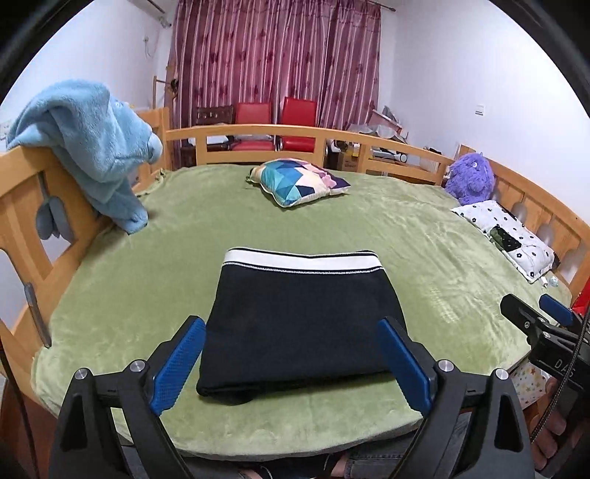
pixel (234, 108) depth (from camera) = 1966 mm
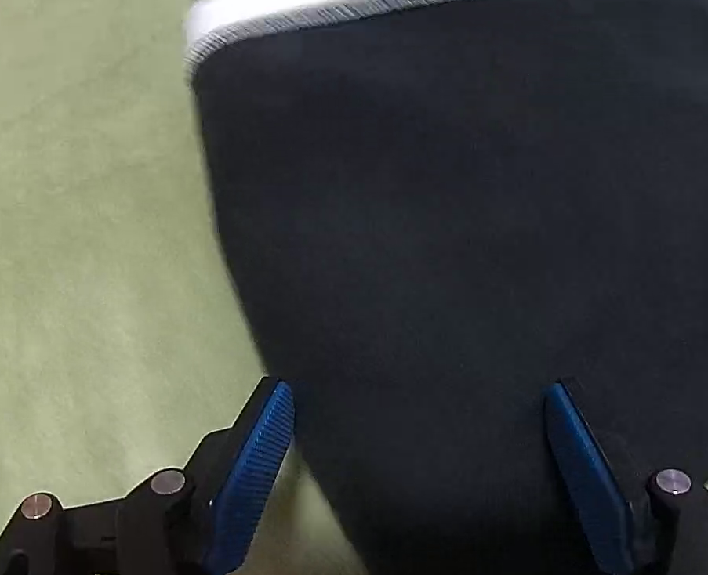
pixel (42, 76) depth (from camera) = 268 mm
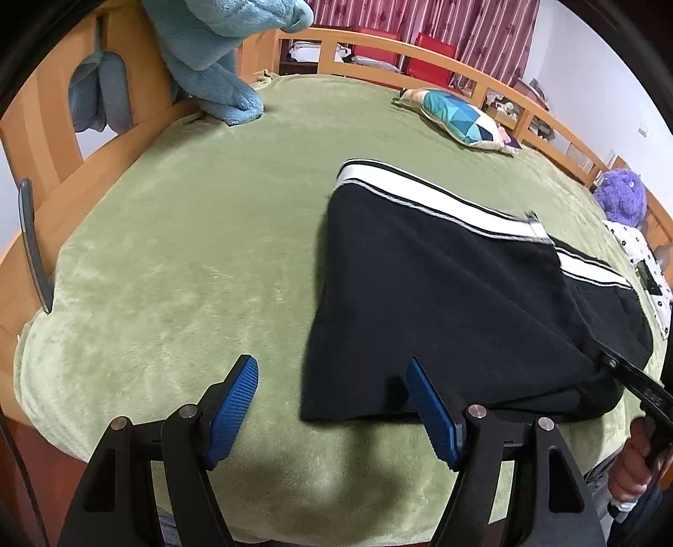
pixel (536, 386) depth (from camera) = 138 mm
